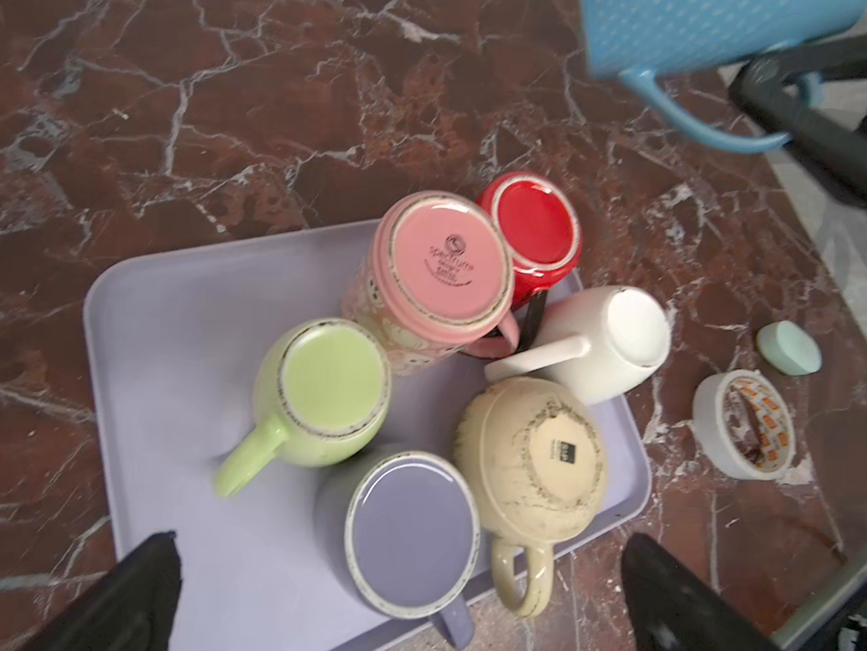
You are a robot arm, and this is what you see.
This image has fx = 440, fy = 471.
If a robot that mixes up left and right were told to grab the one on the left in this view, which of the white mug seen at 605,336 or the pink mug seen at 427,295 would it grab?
the white mug

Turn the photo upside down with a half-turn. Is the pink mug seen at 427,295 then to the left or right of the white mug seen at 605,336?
right

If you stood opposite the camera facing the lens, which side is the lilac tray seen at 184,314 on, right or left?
right

